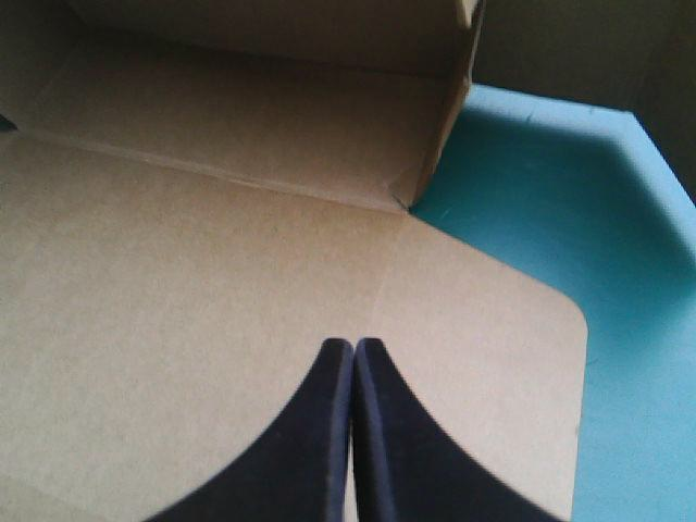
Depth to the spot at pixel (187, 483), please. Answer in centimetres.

23.4 cm

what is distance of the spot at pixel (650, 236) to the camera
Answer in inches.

11.0 in

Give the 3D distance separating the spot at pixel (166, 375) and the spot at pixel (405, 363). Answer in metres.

0.115 m

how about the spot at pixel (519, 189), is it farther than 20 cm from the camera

Yep

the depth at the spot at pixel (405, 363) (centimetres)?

25.5 cm

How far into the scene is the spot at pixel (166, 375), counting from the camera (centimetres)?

26.1 cm

